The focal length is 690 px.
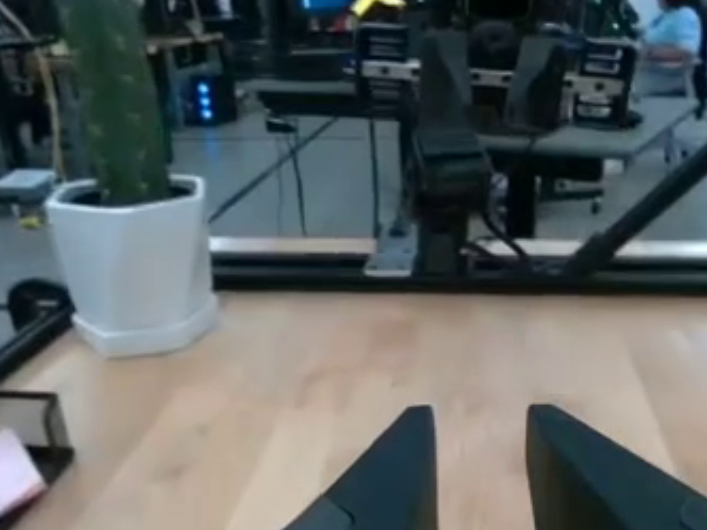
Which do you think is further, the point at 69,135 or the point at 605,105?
the point at 69,135

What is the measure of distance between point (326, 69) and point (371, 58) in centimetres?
93.2

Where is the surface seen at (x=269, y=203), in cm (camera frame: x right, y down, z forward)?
(-47.6, -35.2, 407.8)

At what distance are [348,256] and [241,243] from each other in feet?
0.606

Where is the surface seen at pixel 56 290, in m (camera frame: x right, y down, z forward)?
(-0.297, 0.027, 0.718)

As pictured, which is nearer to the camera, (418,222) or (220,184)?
(418,222)

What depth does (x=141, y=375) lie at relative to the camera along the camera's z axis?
0.603m

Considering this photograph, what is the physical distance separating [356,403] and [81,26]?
370 mm

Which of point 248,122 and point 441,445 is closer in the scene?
point 441,445

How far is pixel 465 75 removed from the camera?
0.416 metres

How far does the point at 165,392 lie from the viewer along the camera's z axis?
0.573 metres

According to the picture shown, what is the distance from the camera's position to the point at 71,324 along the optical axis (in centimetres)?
70.2

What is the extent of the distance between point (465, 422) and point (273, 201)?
3.694 metres

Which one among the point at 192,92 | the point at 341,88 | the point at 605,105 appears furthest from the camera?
the point at 192,92

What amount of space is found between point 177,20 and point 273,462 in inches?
231.65

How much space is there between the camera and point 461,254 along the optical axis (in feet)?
2.410

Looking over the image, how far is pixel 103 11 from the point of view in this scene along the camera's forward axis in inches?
22.71

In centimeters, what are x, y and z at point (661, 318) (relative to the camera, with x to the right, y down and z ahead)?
(29.9, 5.1, 64.3)

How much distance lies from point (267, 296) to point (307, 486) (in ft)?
1.080

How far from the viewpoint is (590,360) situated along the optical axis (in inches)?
22.69

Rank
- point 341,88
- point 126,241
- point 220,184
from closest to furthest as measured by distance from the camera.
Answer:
point 126,241 → point 341,88 → point 220,184

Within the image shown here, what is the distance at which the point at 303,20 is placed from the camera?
4.326ft

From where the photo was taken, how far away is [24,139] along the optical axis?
15.267 feet
